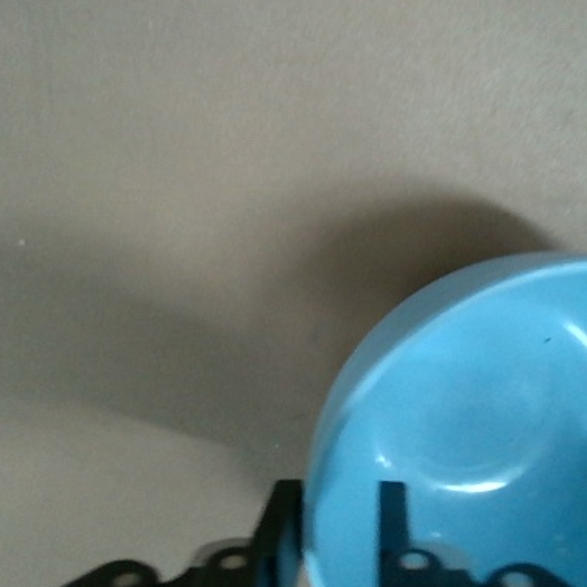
How far should the hand move laterally to line up with the blue bowl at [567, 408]? Measure in centimeters. Format: JSON Positive means right.
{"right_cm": 7.5}
Quick one: in the hand's frame, is the blue bowl up or down from the tool line, and how far? Measure in centimeters. Format: JSON Use signs: + is up.
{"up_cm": 2.6}
